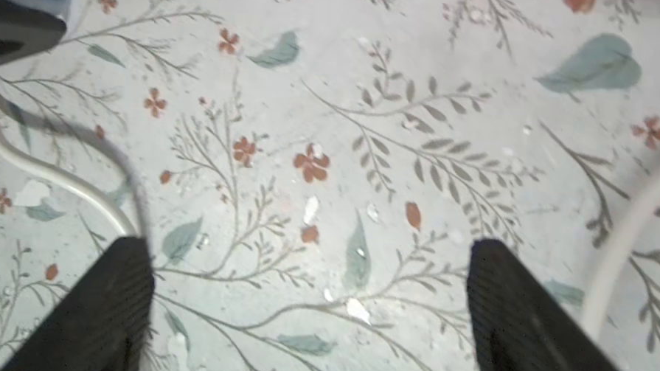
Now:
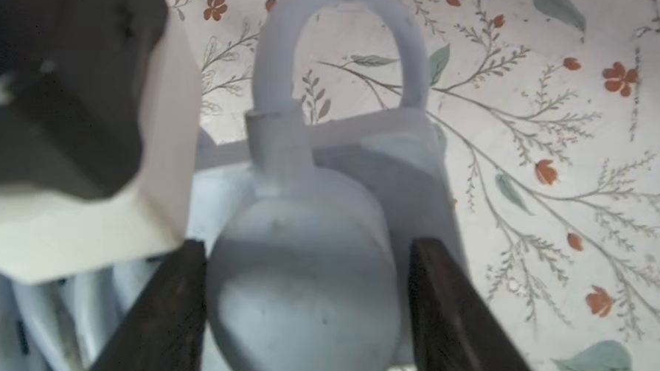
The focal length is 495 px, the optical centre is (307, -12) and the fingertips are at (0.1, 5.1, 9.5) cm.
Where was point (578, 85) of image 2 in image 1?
out of view
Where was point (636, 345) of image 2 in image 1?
[633, 30]
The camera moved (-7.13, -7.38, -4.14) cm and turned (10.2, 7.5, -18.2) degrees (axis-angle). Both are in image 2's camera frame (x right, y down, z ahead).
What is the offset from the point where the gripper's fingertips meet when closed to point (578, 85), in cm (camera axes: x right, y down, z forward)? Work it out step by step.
In image 1: out of view, so can't triangulate
Depth by eye ≈ 26.5 cm
Right of the camera ≈ 14.5 cm
Down from the camera ≈ 4.8 cm
From the fingertips = (right, down, depth) - fingertips = (14.5, 4.8, 26.5) - (0.1, 5.1, 9.5) = (14.4, -0.3, 17.0) cm
Would closing now pinch that exact spot? no
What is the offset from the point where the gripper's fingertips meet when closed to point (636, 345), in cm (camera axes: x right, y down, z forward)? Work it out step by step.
In image 1: (633, 30)
Lens distortion: small, but non-square pixels can throw off triangulation
Depth by eye ≈ 22.6 cm
Right of the camera ≈ 15.0 cm
Down from the camera ≈ 15.3 cm
From the fingertips = (right, down, depth) - fingertips = (15.0, 15.3, 22.6) - (0.1, 5.1, 9.5) = (14.9, 10.2, 13.1) cm
Would closing now pinch that exact spot? no
